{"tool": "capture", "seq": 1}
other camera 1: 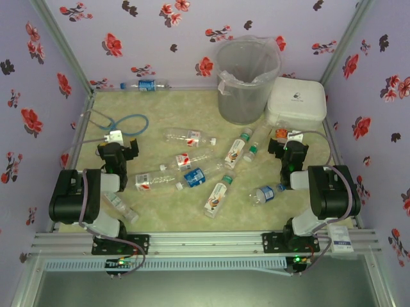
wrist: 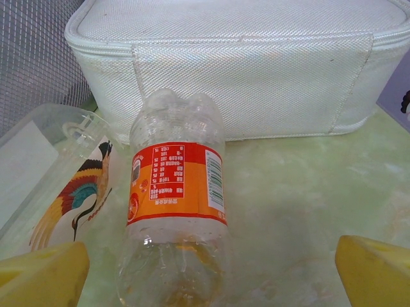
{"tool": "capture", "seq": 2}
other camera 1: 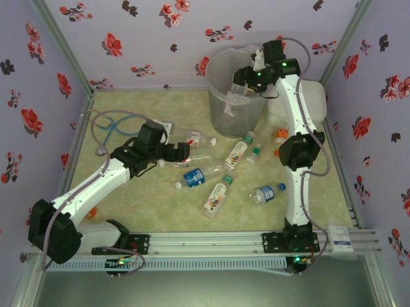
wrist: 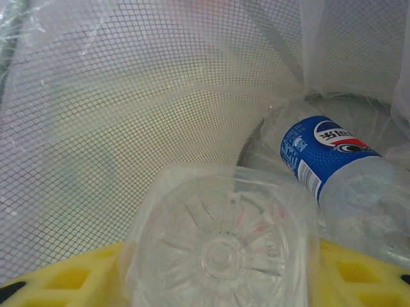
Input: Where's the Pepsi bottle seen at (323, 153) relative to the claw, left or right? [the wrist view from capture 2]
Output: Right.
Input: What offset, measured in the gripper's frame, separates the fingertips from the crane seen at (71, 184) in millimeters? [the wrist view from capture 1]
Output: Left: 74 mm; up: 2 mm; forward: 43 mm.
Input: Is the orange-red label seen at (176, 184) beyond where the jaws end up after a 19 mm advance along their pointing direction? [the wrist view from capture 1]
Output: Yep.
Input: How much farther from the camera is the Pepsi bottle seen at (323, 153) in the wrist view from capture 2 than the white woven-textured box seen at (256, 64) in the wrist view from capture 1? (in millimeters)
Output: 31 mm.
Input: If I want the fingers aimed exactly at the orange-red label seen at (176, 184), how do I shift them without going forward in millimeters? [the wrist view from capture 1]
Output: Left: 16 mm; up: 7 mm.
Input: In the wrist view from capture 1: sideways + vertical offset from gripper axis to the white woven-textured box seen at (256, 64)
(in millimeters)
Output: Right: 31 mm; up: 57 mm.
